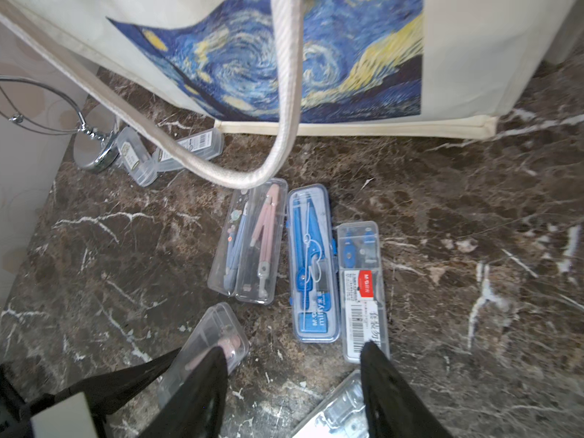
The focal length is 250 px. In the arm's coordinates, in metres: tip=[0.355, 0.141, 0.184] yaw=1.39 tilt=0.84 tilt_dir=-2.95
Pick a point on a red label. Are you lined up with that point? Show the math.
Red label: at (365, 274)
Going straight down, the gripper lands at: (355, 324)
Gap right in the picture: about 0.013 m
Gap up in the picture: about 0.042 m
Picture right, in the arm's axes = (cos(yaw), sin(yaw)) = (cos(1.39), sin(1.39)) = (0.180, 0.984)
Picture up, in the arm's axes = (-sin(yaw), cos(yaw)) = (-0.984, 0.180)
Move = gap right * picture right + gap up * picture up = 0.013 * (0.180, 0.984) + 0.042 * (-0.984, 0.180) = (-0.039, 0.020) m
Goal = tip + move = (0.355, 0.141) + (-0.039, 0.020) = (0.316, 0.161) m
Length of the move = sqrt((-0.039)^2 + 0.020^2) = 0.044 m
Lined up (within 0.02 m)? 0.044 >= 0.02, so no
